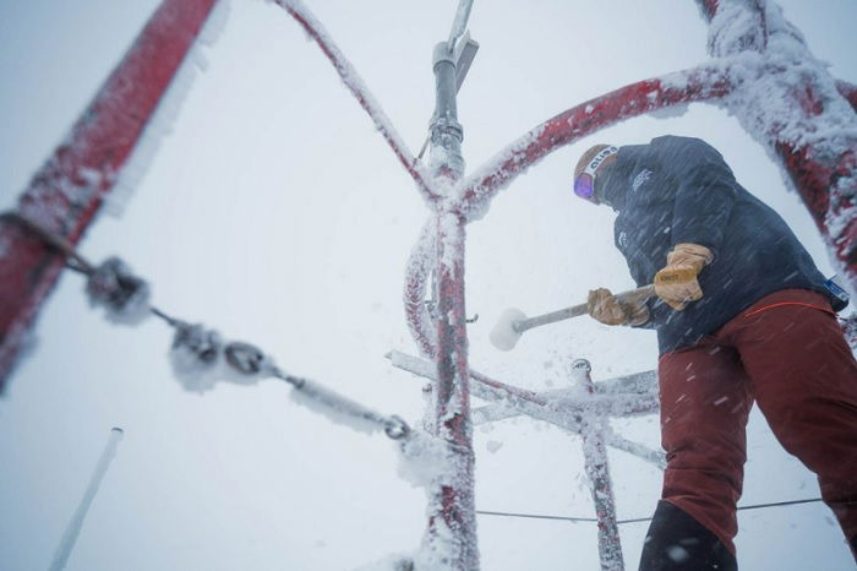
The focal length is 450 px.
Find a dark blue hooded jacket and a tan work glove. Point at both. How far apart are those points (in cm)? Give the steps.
Dark blue hooded jacket: pixel (709, 219), depth: about 127.8 cm
Tan work glove: pixel (682, 275), depth: about 126.0 cm
Gap in the image plane: about 17.8 cm
Depth gap = 127.8 - 126.0 = 1.8 cm
Total distance = sqrt(gap in the image plane^2 + depth gap^2) = sqrt(17.8^2 + 1.8^2) = 17.9 cm
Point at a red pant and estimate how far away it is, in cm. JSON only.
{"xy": [782, 390], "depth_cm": 103.4}
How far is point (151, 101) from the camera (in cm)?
61.9
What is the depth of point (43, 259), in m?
0.523
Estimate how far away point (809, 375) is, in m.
1.007
